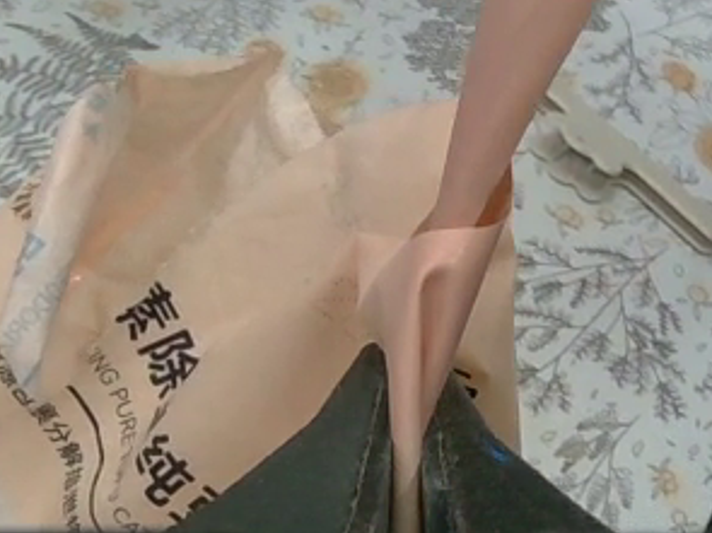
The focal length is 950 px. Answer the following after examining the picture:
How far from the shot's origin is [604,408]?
0.377m

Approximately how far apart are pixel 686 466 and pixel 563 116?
6.91 inches

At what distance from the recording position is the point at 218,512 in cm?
8.6

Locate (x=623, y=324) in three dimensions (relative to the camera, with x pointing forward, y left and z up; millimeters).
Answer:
(402, -116, -25)

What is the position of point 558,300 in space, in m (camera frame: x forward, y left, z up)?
(0.405, -0.088, -0.015)

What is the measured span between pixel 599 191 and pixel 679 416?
0.116m

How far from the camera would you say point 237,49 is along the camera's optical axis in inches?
18.39

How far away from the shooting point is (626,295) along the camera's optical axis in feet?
1.348

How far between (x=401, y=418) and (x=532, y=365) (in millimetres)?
278

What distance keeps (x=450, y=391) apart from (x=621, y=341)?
29.4 cm

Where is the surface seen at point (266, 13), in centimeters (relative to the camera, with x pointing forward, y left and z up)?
(48.6, 4.5, 12.9)

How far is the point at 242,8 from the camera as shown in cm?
48.4

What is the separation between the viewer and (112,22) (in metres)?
0.466

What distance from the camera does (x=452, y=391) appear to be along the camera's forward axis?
0.396 feet

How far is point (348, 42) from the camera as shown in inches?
18.90

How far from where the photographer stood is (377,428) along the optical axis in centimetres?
11.2
